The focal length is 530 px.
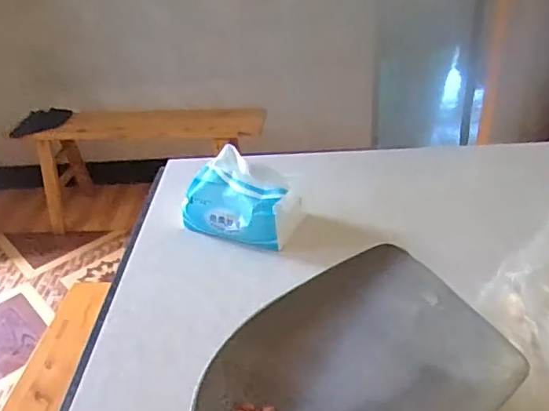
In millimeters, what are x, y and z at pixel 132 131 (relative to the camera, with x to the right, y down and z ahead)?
(-447, -234, 1653)

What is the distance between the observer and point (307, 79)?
195.9cm

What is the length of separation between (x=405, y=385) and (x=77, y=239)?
1.58 m

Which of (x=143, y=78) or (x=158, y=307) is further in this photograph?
(x=143, y=78)

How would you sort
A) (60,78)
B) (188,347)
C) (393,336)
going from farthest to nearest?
(60,78)
(188,347)
(393,336)

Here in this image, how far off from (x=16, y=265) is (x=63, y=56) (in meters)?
0.75

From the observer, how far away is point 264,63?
1965 mm

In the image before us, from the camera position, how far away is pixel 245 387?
46.8 cm

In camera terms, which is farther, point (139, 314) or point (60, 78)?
point (60, 78)

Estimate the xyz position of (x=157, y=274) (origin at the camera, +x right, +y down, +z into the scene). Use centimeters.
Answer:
(-13.4, 7.9, 60.4)

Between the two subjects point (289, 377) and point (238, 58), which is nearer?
point (289, 377)

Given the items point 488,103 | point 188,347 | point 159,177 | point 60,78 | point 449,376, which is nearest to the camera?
point 449,376

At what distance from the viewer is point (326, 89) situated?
1952 millimetres

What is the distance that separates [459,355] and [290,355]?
5.62 inches

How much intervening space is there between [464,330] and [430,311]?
0.106 feet

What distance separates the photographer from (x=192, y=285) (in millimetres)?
600

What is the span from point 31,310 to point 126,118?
64.3 centimetres

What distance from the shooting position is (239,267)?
2.075ft

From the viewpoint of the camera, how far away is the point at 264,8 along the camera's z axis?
1883 millimetres

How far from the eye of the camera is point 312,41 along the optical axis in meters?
1.90

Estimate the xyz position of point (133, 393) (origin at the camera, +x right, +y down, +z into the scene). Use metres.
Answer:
(-0.128, 0.171, 0.479)

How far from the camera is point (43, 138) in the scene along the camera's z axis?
5.454ft

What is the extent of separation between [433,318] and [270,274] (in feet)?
0.74
